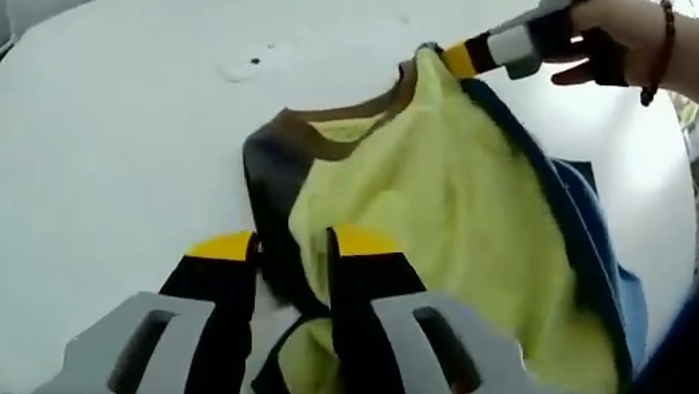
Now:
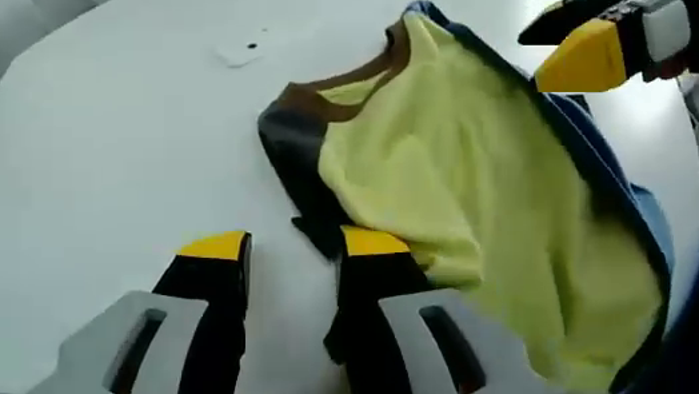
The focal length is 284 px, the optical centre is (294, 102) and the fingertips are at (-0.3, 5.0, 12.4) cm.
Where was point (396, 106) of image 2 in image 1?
[384, 152]
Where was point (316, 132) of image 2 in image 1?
[297, 171]
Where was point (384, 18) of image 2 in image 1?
[399, 51]
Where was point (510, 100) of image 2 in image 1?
[509, 163]
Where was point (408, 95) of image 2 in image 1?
[399, 142]
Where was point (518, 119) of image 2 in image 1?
[513, 184]
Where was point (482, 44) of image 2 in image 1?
[494, 99]
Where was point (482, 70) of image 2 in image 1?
[486, 125]
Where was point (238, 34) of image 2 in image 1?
[245, 46]
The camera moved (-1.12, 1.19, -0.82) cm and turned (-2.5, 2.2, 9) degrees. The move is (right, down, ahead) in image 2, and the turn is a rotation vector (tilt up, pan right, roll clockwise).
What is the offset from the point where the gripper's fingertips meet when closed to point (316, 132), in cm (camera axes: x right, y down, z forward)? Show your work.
Match in image 1: (297, 171)
Lens distortion: small
Without the rotation = (297, 171) rotated by (2.5, -2.2, -9) degrees = (296, 158)
Disparity in y = 158 − 132 = 26 px
Pixels from centre = 158 − 102 = 56 px
Depth = (focal length × move down − pixels from centre × move ahead) / disparity = (284 × 1.19 − 56 × (-0.82)) / 26 = (337.96 − (-45.92)) / 26 = 383.88 / 26 = 14.8 cm
Right of the camera = (x − centre x) × depth / focal length = (316 − 294) × 14.8 / 284 = 1.1 cm
Down from the camera = (y − centre y) × depth / focal length = (132 − 102) × 14.8 / 284 = 1.6 cm
Offset = (right, down, depth) − fingertips = (1.1, 1.6, 14.8) − (-0.3, 5.0, 12.4) = (1.4, -3.4, 2.4) cm
Between the fingers? no
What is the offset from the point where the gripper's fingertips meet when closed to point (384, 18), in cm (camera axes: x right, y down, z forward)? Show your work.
Match in image 1: (399, 51)
Lens distortion: small
Without the rotation = (399, 51) rotated by (2.5, -2.2, -9) degrees = (378, 24)
Disparity in x = 378 − 384 = -6 px, too small to triangulate
Depth by eye ≈ 29.9 cm
Right of the camera ≈ 10.2 cm
Down from the camera ≈ -9.6 cm
Offset = (right, down, depth) − fingertips = (10.2, -9.6, 29.9) − (-0.3, 5.0, 12.4) = (10.5, -14.6, 17.5) cm
Between the fingers? no
